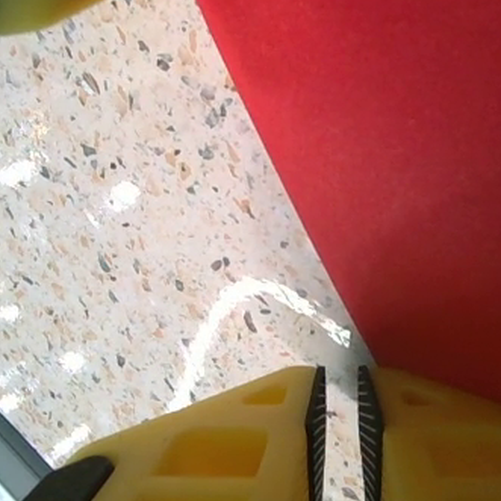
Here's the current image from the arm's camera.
the red sheet at (486, 65) vertical displacement from end effector boresight, wrist camera (cm; count down as positive) = -5.4
the red sheet at (486, 65) depth (from camera) (cm) = 6.6
the red sheet at (486, 65) horizontal side vs hand = right
